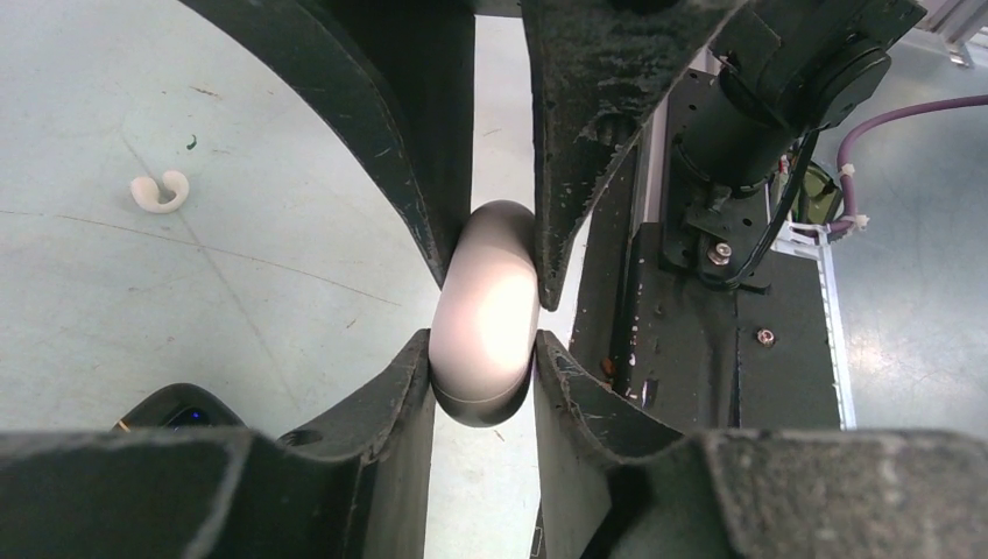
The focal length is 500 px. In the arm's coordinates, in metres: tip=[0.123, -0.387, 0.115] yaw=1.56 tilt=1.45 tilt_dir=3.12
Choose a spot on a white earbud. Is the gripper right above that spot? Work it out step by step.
White earbud: pixel (146, 192)
Where the gripper would land: (489, 340)
Error right in the image ≈ -0.177 m
Error up in the image ≈ 0.119 m
Image right, in the arm's axes = (cos(yaw), sin(yaw)) = (cos(1.56), sin(1.56)) = (0.011, 1.000)
Image up, in the arm's axes = (-sin(yaw), cos(yaw)) = (-1.000, 0.011)
Move = error right × image right + error up × image up = -0.177 × (0.011, 1.000) + 0.119 × (-1.000, 0.011) = (-0.121, -0.176) m
Goal = tip + move = (0.123, -0.387) + (-0.121, -0.176) = (0.002, -0.563) m
Length of the move = √((-0.121)² + (-0.176)²) = 0.214 m
Lined up (within 0.02 m)? 0.214 ≥ 0.02, so no
